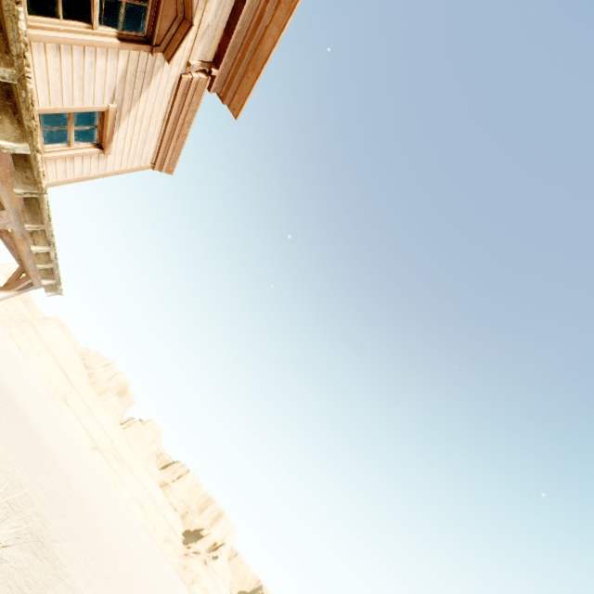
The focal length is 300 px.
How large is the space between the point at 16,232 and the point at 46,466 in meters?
21.1

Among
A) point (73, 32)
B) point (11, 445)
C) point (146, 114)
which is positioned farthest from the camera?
point (11, 445)

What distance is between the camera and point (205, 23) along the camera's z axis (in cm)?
496

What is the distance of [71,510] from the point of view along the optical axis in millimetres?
16125

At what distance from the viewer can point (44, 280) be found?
496cm

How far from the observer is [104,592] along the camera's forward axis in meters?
12.0

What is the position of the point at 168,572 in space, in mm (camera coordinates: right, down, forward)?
(-24508, 52467, 56625)

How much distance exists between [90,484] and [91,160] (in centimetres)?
3999

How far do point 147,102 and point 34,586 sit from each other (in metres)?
11.5

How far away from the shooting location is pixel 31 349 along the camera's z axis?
69125 millimetres

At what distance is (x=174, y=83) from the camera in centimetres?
575

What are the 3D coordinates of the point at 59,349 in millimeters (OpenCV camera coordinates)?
(-61929, 13695, 77562)

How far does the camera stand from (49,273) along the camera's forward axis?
5.04 meters

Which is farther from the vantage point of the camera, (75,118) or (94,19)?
(75,118)

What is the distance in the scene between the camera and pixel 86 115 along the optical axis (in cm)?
552

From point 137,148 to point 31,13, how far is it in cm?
299

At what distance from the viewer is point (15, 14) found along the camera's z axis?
1.74 metres

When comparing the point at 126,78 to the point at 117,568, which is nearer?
the point at 126,78

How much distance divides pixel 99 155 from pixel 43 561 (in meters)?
11.3

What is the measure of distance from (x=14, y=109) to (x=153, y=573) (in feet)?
152

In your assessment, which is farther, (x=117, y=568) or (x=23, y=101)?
(x=117, y=568)

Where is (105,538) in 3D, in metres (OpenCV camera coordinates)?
(-12.82, 16.17, 19.86)

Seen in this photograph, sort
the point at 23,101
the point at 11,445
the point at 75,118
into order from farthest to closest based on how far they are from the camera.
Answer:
the point at 11,445
the point at 75,118
the point at 23,101
